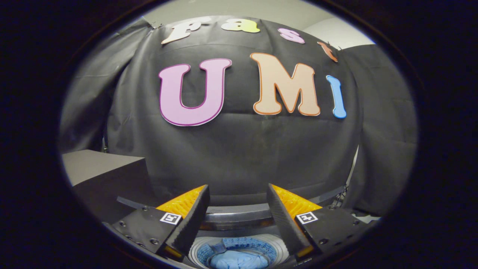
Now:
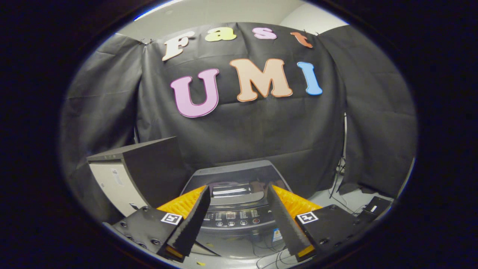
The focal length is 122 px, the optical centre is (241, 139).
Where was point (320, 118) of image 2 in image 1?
[341, 146]
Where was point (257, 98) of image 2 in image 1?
[279, 112]
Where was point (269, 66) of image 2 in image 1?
[299, 72]
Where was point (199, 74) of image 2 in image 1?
[202, 64]
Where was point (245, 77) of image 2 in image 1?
[269, 80]
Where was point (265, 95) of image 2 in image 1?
[290, 109]
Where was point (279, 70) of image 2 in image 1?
[310, 80]
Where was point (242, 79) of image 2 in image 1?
[264, 81]
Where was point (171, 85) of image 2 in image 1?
[160, 74]
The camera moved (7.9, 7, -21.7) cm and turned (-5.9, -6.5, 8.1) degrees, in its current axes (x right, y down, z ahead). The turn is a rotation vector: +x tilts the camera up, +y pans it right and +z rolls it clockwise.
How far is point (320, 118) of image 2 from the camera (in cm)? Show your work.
Match in image 1: (341, 146)
Lens distortion: too large to triangulate
Estimated depth ≈ 64.3 cm
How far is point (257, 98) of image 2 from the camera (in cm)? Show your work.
Match in image 1: (279, 112)
Lens distortion: too large to triangulate
Estimated depth ≈ 61.1 cm
